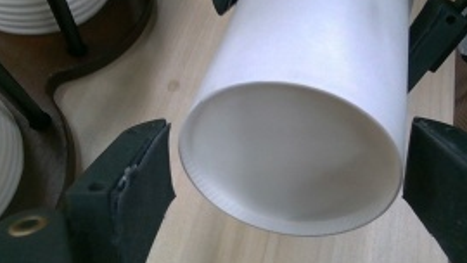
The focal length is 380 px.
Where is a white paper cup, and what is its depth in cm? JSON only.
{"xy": [322, 19], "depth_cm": 9.0}
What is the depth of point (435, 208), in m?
0.080
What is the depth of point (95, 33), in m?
0.179
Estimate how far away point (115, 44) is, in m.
0.179
